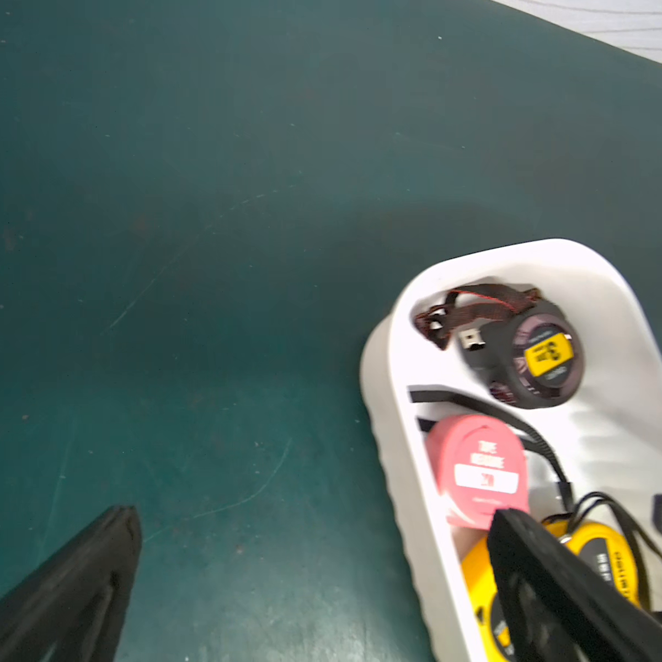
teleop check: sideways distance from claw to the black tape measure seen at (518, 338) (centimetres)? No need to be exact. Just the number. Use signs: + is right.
11

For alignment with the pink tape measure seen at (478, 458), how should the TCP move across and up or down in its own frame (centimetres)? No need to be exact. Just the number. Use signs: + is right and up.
[8, -6]

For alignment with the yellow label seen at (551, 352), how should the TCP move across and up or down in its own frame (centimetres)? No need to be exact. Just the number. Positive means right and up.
[13, -2]

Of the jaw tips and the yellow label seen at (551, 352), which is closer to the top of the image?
the yellow label seen at (551, 352)

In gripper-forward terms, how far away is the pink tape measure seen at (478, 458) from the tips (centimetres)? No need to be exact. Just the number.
8

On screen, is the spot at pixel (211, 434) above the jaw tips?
yes

